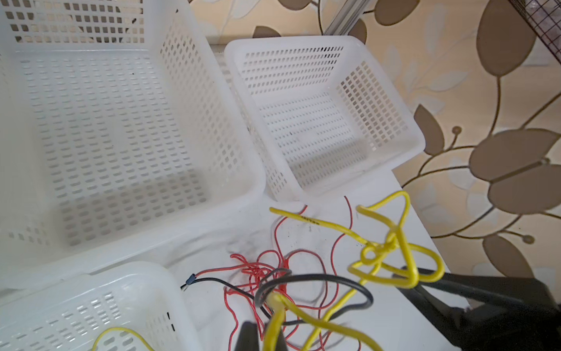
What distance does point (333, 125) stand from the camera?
583mm

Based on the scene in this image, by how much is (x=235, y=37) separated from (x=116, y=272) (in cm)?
50.1

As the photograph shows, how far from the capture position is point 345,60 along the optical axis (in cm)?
58.6

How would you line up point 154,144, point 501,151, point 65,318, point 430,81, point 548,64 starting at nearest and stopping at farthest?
point 65,318, point 154,144, point 548,64, point 501,151, point 430,81

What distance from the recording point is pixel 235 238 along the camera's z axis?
0.380 m

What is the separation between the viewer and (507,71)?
501 millimetres

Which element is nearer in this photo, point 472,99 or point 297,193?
point 297,193

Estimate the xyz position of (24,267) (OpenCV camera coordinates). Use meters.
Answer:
(-0.198, 0.066, 0.184)

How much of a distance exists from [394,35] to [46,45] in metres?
0.660

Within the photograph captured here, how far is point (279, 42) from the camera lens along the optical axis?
0.446 m

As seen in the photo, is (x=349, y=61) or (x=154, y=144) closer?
(x=154, y=144)

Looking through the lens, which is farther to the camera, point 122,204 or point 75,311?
point 122,204

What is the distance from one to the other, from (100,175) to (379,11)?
0.663 metres

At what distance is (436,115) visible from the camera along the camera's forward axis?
601mm

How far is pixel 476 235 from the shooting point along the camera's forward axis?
1.946ft

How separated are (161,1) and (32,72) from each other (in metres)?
0.199

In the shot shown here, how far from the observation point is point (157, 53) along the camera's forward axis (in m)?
0.428

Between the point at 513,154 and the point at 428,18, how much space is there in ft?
0.977

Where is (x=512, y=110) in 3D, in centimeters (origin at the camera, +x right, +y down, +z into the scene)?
(41.4, -10.8, 50.7)

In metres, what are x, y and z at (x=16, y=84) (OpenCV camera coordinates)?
(-0.336, -0.108, 0.311)

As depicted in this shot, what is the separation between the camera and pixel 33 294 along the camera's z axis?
17.6 centimetres

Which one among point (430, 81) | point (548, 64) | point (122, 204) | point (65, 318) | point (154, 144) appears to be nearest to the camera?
point (65, 318)

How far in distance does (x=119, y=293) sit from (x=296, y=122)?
0.408 metres
